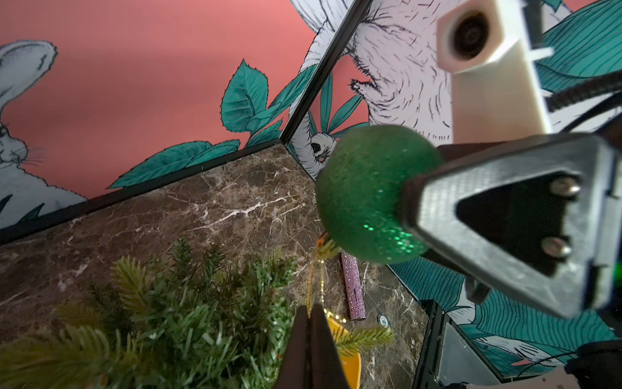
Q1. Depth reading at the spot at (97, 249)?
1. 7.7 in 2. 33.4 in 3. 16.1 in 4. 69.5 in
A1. 3. 16.1 in

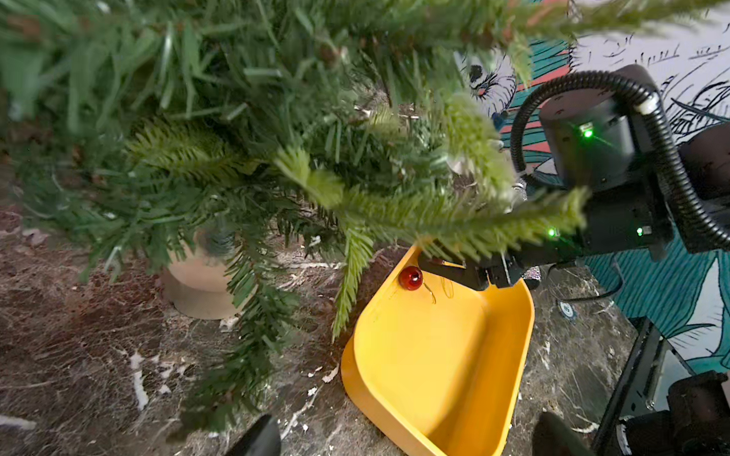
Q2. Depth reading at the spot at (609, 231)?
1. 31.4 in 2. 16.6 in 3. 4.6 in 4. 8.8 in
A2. 4. 8.8 in

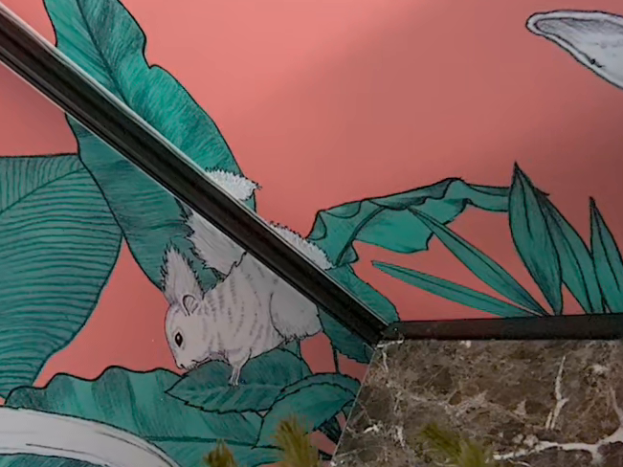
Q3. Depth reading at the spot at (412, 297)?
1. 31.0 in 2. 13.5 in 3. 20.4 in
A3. 1. 31.0 in

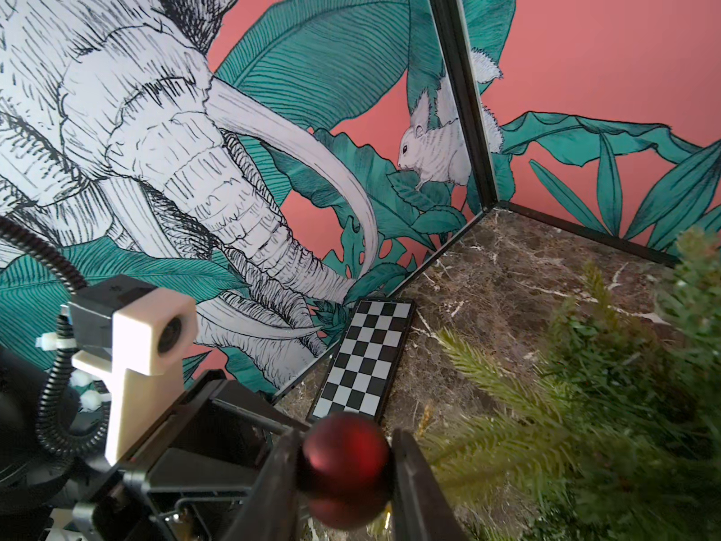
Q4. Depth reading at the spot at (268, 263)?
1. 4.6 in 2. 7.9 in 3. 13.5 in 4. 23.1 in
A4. 4. 23.1 in

